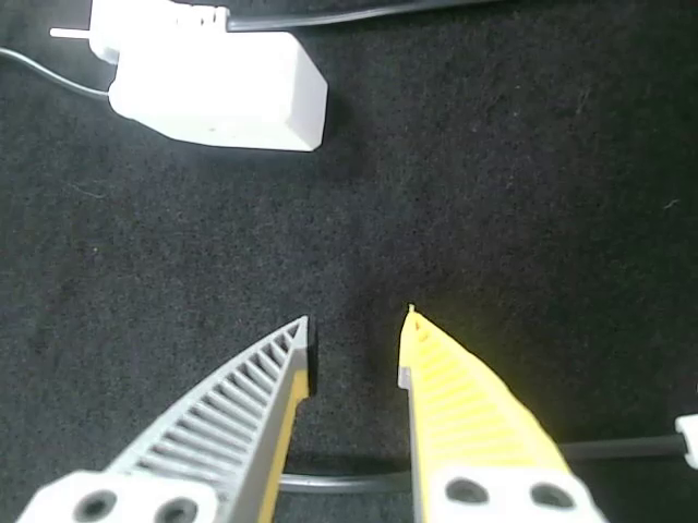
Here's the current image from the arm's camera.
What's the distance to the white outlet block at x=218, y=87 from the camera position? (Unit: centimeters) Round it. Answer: around 14 centimeters
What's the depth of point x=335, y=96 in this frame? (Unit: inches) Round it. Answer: around 7 inches
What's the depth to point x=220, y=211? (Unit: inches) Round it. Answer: around 7 inches
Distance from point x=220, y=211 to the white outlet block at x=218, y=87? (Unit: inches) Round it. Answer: around 2 inches
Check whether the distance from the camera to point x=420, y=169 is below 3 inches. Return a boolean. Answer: false
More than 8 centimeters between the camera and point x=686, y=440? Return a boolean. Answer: true
